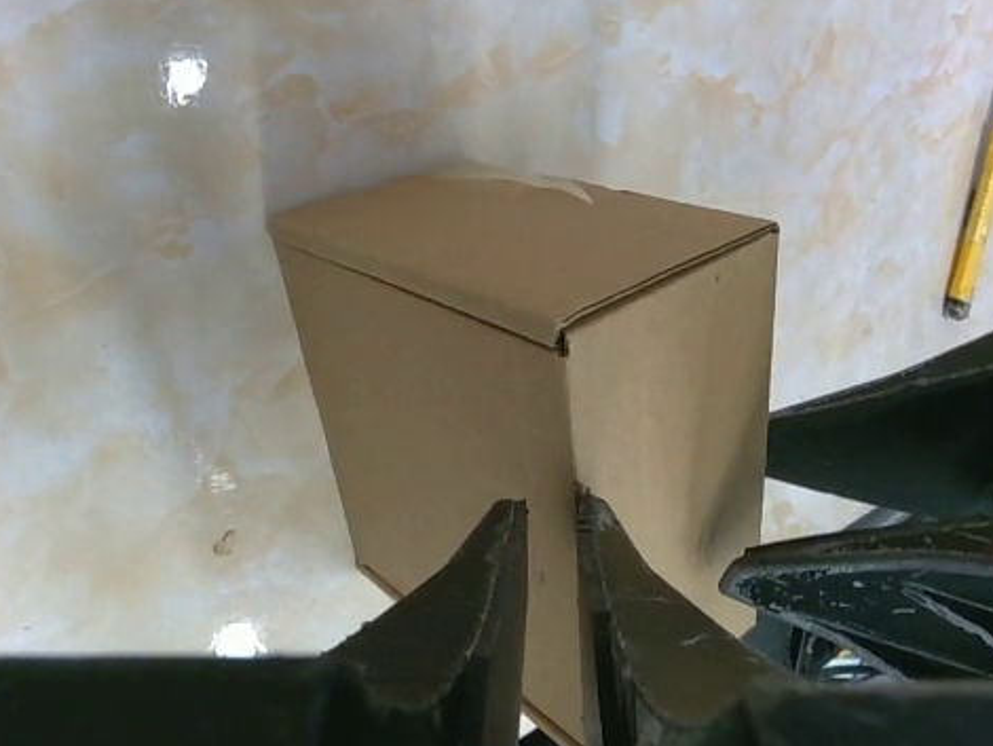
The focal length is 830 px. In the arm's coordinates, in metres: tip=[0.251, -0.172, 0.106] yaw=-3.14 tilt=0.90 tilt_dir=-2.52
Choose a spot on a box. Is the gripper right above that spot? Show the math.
Box: at (470, 349)
Spot straight below the gripper: (451, 470)
Gap right in the image ≈ -0.001 m
Gap up in the image ≈ 0.028 m
Image right, in the arm's axes = (cos(yaw), sin(yaw)) = (cos(-3.14), sin(-3.14)) = (-1.000, -0.002)
Image up, in the arm's axes = (-sin(yaw), cos(yaw)) = (0.002, -1.000)
Move = gap right · image right + gap up · image up = -0.001 · (-1.000, -0.002) + 0.028 · (0.002, -1.000) = (0.001, -0.028) m
Target = tip + move = (0.251, -0.172) + (0.001, -0.028) = (0.252, -0.200) m
Distance to move = √(0.001² + (-0.028)²) = 0.028 m
Lined up (within 0.02 m)? 0.028 ≥ 0.02, so no
